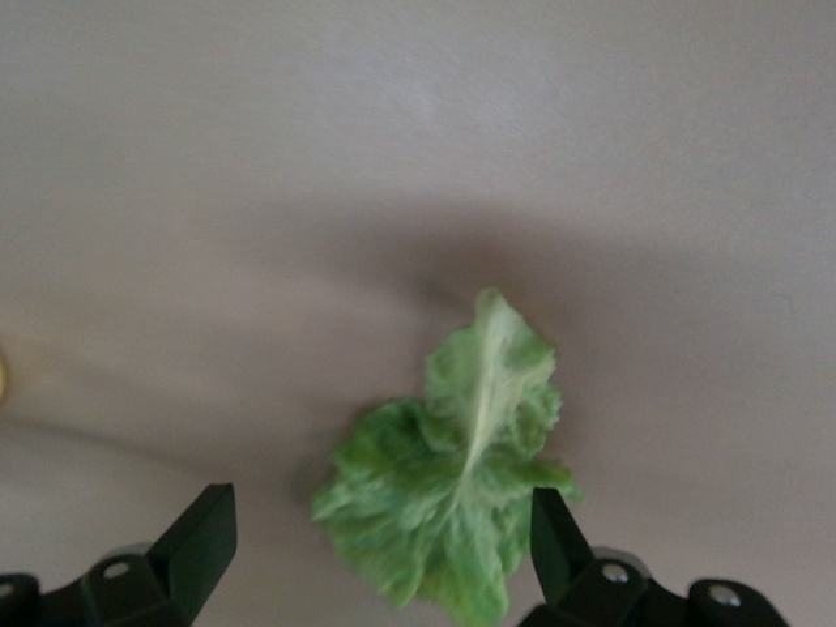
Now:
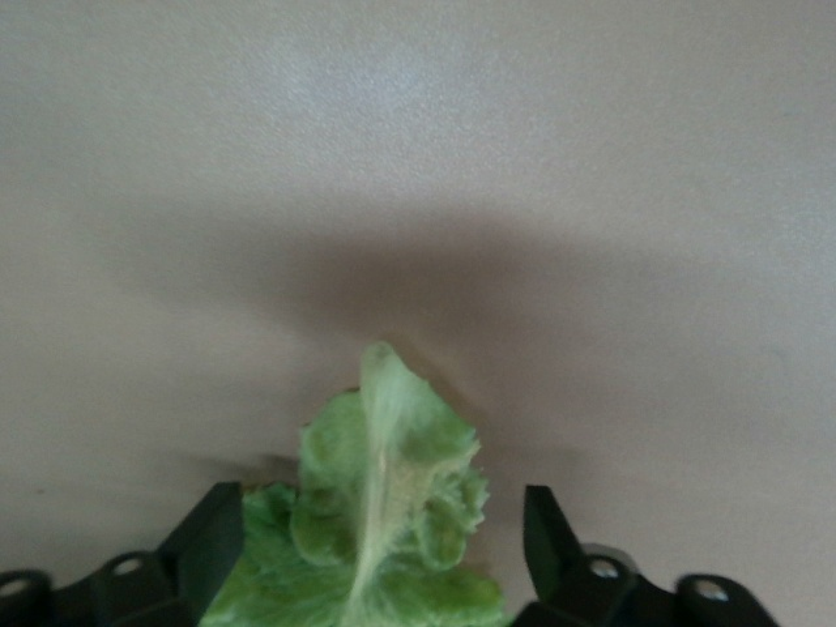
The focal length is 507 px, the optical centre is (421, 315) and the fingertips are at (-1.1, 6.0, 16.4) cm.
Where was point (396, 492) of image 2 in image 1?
[498, 394]
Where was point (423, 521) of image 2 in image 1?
[515, 419]
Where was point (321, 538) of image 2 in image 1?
[441, 433]
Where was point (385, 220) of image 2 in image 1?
[488, 205]
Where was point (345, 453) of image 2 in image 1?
[459, 371]
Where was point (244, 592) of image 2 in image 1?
[386, 471]
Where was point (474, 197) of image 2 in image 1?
[551, 188]
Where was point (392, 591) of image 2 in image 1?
[493, 469]
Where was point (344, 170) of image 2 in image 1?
[458, 171]
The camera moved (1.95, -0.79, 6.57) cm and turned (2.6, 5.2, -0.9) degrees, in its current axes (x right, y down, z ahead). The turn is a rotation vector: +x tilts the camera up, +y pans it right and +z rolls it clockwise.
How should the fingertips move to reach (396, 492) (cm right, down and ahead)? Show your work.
Match in image 1: (498, 394)
Lens distortion: small
Corrected for the turn = (498, 394) rotated by (-2.6, -5.2, 0.9) degrees = (450, 418)
Disparity in y = 418 − 492 = -74 px
Pixels from centre = 418 − 315 = 103 px
Depth = (focal length × move down − pixels from centre × move ahead) ÷ disparity = (507 × (-0.79) − 103 × 6.57) ÷ (-74) = (-400.53 − 676.71) ÷ (-74) = -1077.24 ÷ (-74) = 14.6 cm
Right of the camera = (x − centre x) × depth ÷ focal length = (396 − 421) × 14.6 ÷ 507 = -0.7 cm
Down from the camera = (y − centre y) × depth ÷ focal length = (492 − 315) × 14.6 ÷ 507 = 5.1 cm
From the fingertips = (right, down, depth) − fingertips = (-0.7, 5.1, 14.6) − (-1.1, 6.0, 16.4) = (0.4, -0.9, -1.8) cm
Would closing now pinch that exact spot? maybe
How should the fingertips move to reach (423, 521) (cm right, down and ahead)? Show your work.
Match in image 1: (515, 419)
Lens distortion: small
Corrected for the turn = (515, 419) rotated by (-2.6, -5.2, 0.9) degrees = (467, 443)
Disparity in y = 443 − 521 = -78 px
Pixels from centre = 443 − 315 = 128 px
Depth = (focal length × move down − pixels from centre × move ahead) ÷ disparity = (507 × (-0.79) − 128 × 6.57) ÷ (-78) = (-400.53 − 840.96) ÷ (-78) = -1241.49 ÷ (-78) = 15.9 cm
Right of the camera = (x − centre x) × depth ÷ focal length = (423 − 421) × 15.9 ÷ 507 = 0.1 cm
Down from the camera = (y − centre y) × depth ÷ focal length = (521 − 315) × 15.9 ÷ 507 = 6.5 cm
From the fingertips = (right, down, depth) − fingertips = (0.1, 6.5, 15.9) − (-1.1, 6.0, 16.4) = (1.2, 0.5, -0.5) cm
Would closing now pinch that exact spot? yes
